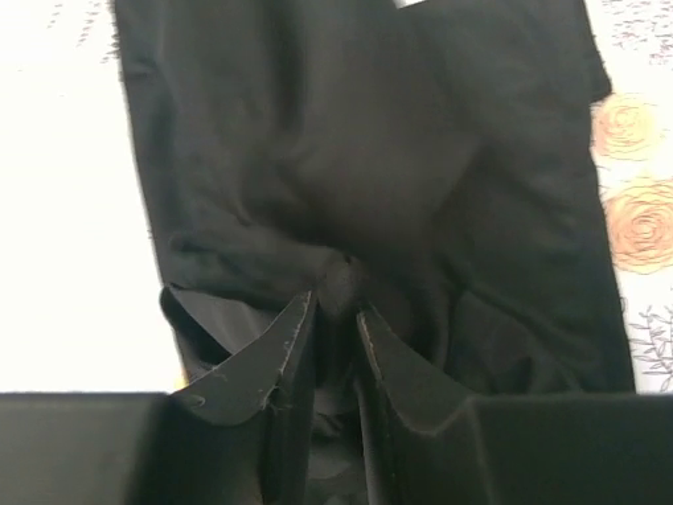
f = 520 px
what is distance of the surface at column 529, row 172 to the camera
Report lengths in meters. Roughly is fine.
Roughly 0.20 m
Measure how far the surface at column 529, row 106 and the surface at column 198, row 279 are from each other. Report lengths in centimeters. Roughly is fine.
Roughly 17 cm
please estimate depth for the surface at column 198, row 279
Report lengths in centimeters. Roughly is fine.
Roughly 25 cm
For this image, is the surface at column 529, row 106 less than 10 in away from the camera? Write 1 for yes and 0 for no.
1
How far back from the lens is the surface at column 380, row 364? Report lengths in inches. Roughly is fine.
Roughly 4 in
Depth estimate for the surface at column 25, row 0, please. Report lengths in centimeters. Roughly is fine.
Roughly 27 cm
